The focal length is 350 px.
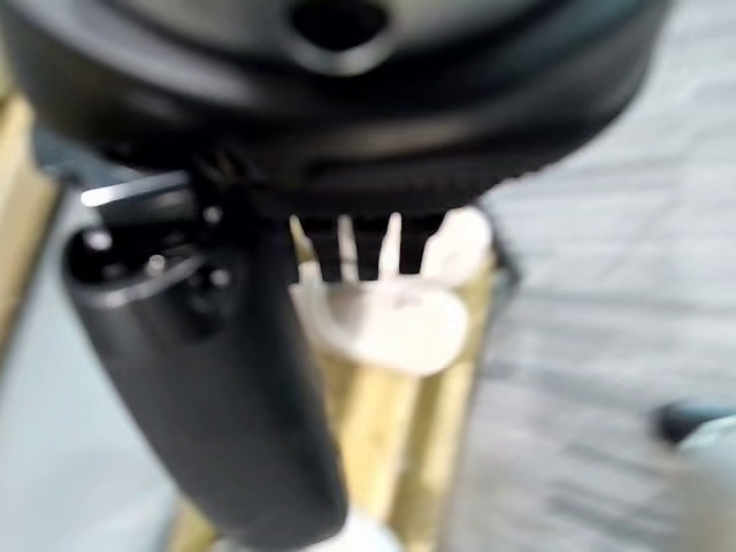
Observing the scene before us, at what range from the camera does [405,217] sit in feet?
0.351

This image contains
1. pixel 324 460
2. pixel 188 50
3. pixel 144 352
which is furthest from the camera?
pixel 324 460

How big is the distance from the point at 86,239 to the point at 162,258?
1.3 centimetres

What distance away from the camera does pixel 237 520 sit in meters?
0.088

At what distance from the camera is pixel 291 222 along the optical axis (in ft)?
0.303

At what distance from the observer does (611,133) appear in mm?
627

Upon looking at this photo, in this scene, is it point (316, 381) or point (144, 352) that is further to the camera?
point (316, 381)

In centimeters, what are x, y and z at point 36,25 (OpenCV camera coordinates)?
(-3.6, -2.9, 3.7)

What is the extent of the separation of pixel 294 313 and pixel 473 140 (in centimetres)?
5.5

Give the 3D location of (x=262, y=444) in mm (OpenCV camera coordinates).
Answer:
(-23, 34, 77)

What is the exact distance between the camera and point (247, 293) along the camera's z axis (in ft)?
0.220

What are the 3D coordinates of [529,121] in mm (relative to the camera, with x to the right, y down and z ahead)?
(23, -23, 48)

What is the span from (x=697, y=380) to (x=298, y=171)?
664mm

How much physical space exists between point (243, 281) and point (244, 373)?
18 millimetres

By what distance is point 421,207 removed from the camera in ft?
0.232

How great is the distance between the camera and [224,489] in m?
0.081

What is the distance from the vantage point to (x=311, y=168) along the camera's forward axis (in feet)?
0.177

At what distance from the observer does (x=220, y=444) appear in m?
0.073

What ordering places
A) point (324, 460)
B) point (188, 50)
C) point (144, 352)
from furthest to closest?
point (324, 460) → point (144, 352) → point (188, 50)

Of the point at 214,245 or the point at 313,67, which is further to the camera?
the point at 214,245

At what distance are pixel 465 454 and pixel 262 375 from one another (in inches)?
25.14

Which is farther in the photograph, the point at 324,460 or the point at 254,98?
the point at 324,460
